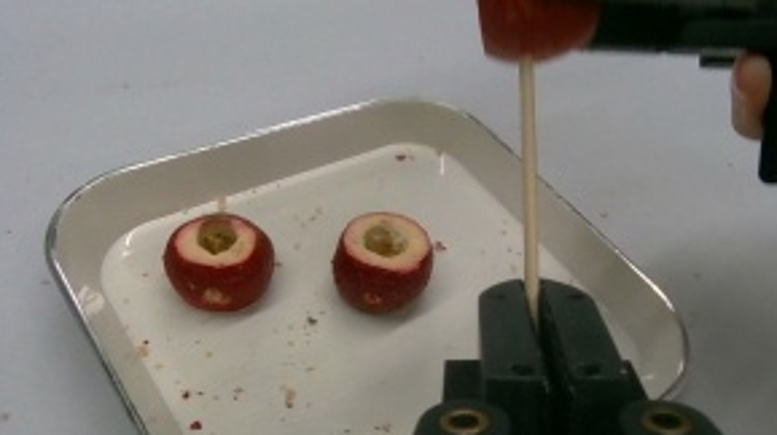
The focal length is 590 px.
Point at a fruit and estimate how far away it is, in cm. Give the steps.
Position in the image: (219, 261)
Endpoints: (219, 213), (219, 310)
Span in pixels = 310 − 213 = 97 px
Actual span ≈ 2.8 cm
Depth = focal length × actual span / span in pixels = 590 × 2.8 / 97 = 17.0 cm
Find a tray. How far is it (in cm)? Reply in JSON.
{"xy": [278, 393], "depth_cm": 15.9}
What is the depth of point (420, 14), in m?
0.31
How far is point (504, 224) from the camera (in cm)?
22.1
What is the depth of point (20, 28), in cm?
23.2
